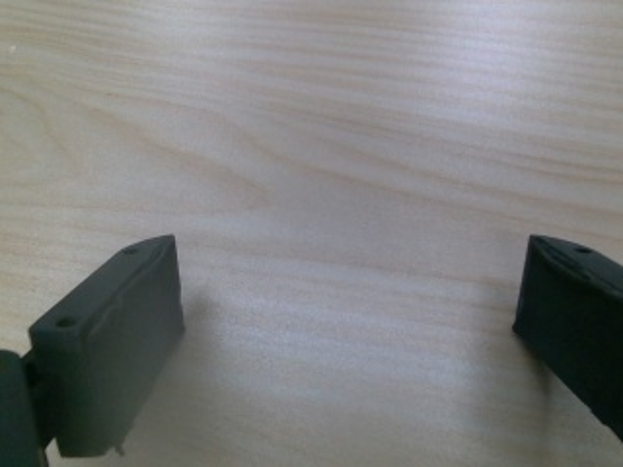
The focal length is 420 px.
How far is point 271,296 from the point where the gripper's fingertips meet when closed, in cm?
2.2

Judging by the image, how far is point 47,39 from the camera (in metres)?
0.151

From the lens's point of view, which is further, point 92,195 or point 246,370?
point 92,195

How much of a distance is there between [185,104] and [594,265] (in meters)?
0.119

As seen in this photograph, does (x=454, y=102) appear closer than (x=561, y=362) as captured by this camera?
No

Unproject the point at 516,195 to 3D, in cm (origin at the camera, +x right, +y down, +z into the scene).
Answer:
(5.8, -1.1, 11.9)

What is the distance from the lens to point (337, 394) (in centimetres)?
9.4

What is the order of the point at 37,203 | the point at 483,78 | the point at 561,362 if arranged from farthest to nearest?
1. the point at 483,78
2. the point at 37,203
3. the point at 561,362

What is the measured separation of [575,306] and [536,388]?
0.031m

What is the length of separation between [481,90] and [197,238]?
102mm

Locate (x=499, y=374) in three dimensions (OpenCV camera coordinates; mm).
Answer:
(43, 32, 96)

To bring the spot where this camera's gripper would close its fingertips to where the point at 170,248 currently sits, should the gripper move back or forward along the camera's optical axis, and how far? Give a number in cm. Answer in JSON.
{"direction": "back", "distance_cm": 2.9}

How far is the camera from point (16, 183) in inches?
4.78

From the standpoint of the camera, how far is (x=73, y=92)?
0.138 meters

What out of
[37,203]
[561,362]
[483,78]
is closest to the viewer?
[561,362]

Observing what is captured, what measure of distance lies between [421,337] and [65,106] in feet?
0.424

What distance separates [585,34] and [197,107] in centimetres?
14.0

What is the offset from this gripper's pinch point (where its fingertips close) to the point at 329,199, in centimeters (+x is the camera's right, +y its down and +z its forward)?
(-0.4, -1.6, 0.6)

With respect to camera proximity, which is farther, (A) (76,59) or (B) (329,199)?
(A) (76,59)

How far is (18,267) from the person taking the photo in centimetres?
10.9

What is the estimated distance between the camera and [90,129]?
0.430 feet

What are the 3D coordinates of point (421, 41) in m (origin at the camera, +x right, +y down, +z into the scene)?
(0.039, -0.068, 0.150)

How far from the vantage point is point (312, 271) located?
0.356ft

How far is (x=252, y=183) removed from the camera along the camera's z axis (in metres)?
0.121

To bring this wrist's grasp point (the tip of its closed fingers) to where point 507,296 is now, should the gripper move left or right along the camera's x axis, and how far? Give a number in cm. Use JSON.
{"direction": "right", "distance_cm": 4.0}

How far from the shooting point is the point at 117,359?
2.59 inches
